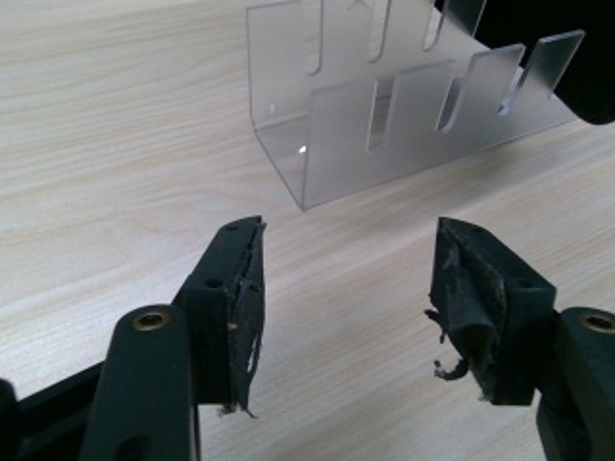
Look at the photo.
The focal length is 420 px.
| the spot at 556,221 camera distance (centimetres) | 21.6 |
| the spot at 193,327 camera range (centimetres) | 7.7 |
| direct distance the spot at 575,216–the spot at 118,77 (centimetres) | 28.1 |
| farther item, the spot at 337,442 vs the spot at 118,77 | spot at 118,77 |
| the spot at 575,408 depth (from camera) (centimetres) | 6.5 |
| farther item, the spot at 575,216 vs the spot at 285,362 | spot at 575,216 |
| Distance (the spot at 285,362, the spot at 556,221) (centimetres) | 16.0 |
